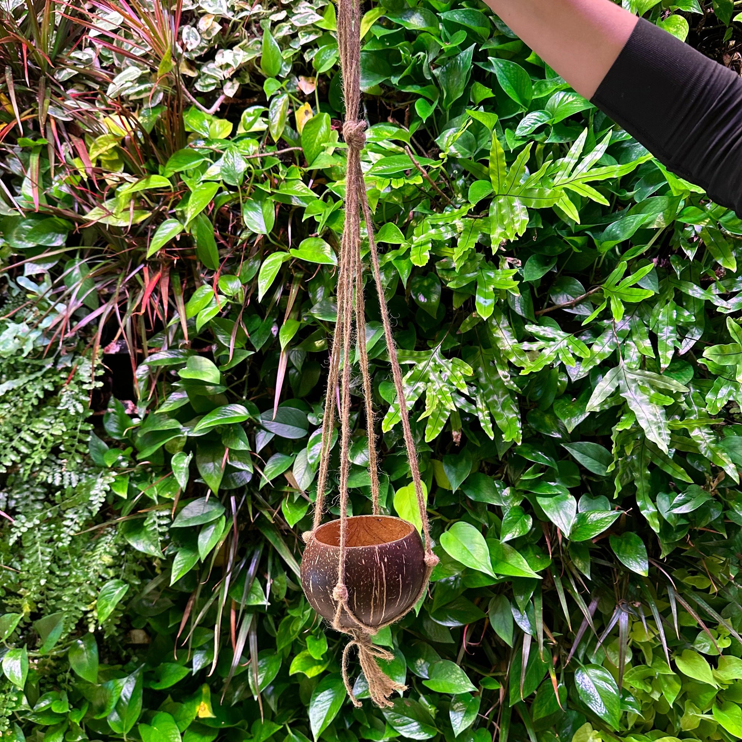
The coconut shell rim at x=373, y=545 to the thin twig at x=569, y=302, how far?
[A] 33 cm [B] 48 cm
B
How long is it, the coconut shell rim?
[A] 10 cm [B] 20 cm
A
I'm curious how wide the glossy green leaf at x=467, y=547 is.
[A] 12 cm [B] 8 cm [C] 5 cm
C
